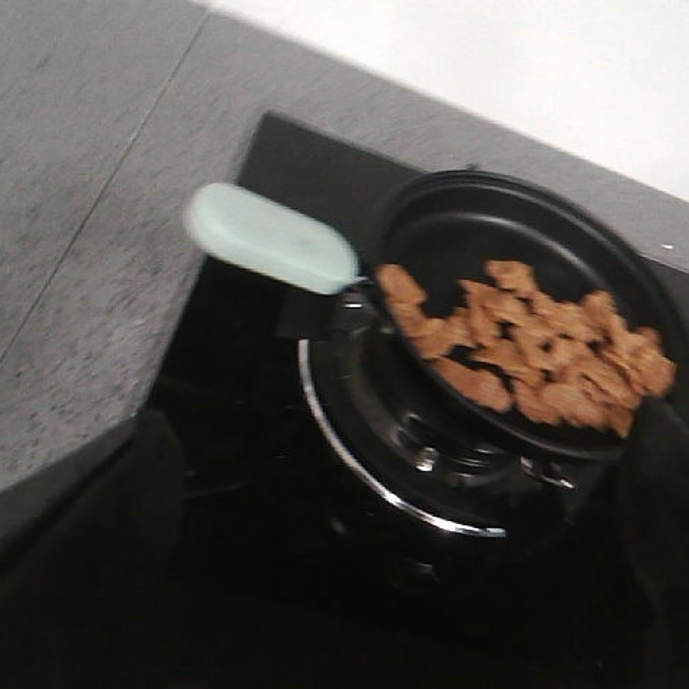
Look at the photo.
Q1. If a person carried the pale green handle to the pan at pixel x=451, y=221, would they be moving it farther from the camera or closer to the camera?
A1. farther

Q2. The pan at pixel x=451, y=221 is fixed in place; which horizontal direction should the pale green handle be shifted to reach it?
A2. right

